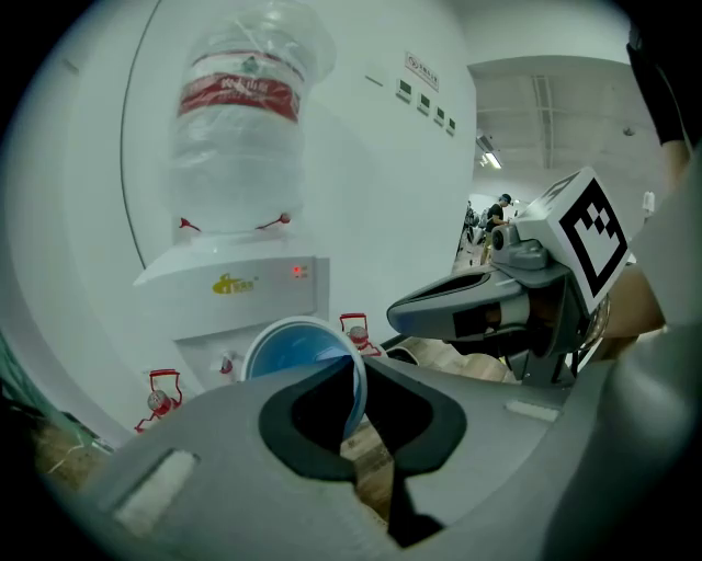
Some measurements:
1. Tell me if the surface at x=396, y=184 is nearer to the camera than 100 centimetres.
Yep.
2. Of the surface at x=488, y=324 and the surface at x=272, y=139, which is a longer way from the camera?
Ranking the surface at x=488, y=324 and the surface at x=272, y=139 by depth, the farther comes out as the surface at x=272, y=139.
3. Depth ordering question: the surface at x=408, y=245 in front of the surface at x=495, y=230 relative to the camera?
Nope.
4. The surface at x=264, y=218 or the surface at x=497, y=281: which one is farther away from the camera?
Between the surface at x=497, y=281 and the surface at x=264, y=218, the one that lies farther from the camera is the surface at x=264, y=218.
